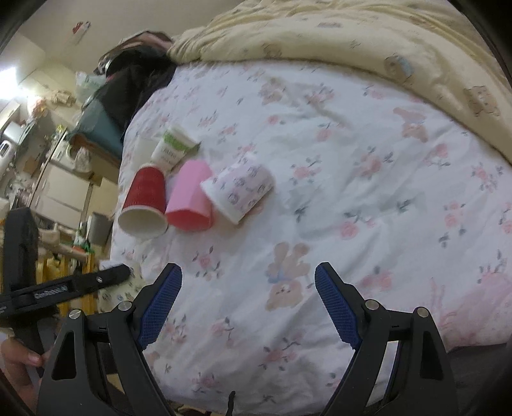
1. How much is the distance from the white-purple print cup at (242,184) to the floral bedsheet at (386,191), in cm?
About 17.0 centimetres
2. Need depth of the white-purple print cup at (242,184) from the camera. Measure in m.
About 0.218 metres
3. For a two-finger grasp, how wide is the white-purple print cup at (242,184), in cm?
About 7.1 centimetres
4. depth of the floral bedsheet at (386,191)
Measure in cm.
About 18.7 centimetres
